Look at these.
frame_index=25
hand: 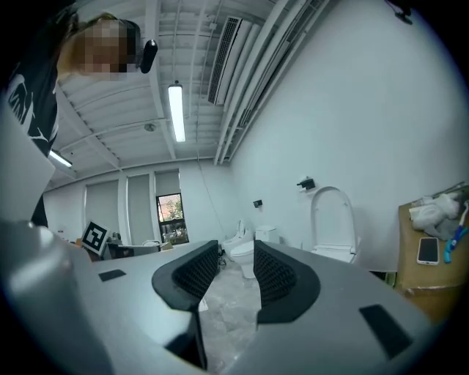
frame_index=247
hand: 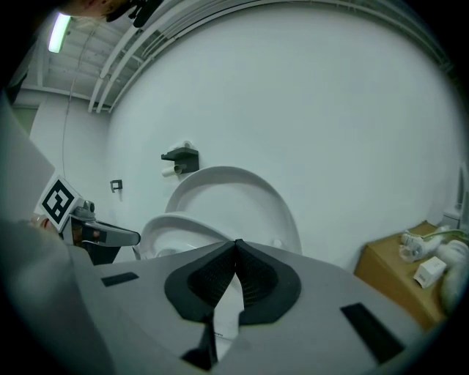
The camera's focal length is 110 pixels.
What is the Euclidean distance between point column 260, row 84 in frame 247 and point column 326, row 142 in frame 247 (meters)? 0.36 meters
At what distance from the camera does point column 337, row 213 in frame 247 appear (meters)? 0.32 meters
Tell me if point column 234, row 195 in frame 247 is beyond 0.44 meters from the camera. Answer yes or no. No
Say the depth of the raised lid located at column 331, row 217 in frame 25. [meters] 0.72 meters
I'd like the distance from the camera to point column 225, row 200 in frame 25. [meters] 3.05 meters
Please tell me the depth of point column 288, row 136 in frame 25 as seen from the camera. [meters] 1.30 meters
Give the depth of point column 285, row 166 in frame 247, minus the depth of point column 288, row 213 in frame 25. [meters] -1.10 meters
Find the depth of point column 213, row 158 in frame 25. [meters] 3.31 meters
